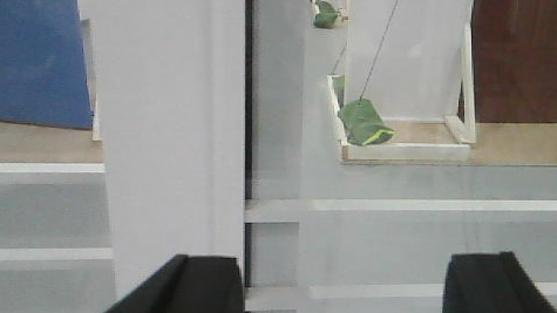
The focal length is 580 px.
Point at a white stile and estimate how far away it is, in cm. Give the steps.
Pixel: (165, 86)
Opposite edges: (97, 92), (244, 92)
Size in pixels = 244 - 97 = 147 px
Physical size ≈ 8.0 cm
Distance from the camera = focal length × physical size / size in pixels = 580 × 8.0 / 147 = 31.6 cm
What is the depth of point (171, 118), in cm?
33.4
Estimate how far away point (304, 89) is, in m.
0.352
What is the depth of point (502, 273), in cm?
10.3
